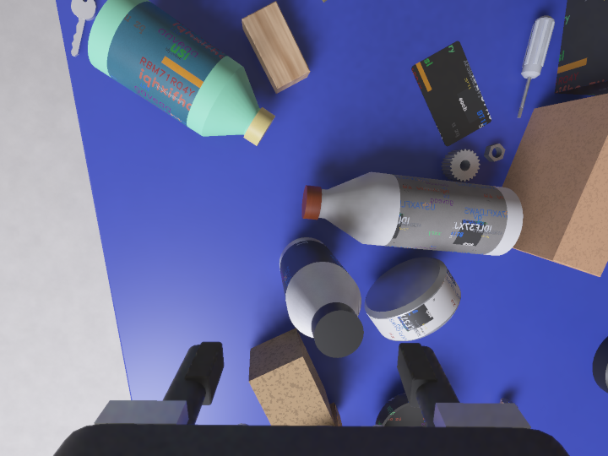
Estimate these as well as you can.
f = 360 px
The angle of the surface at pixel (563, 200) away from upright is 0°.
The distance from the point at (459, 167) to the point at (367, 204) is 0.117 m.
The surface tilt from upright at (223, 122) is 41°.
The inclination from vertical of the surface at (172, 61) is 87°.
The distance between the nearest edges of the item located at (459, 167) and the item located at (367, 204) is 0.005 m.
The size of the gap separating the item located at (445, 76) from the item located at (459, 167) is 0.006 m.
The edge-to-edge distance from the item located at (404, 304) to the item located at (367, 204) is 0.008 m.
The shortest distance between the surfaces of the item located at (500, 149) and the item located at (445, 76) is 0.020 m.
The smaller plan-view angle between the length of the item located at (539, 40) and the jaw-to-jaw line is 79°.
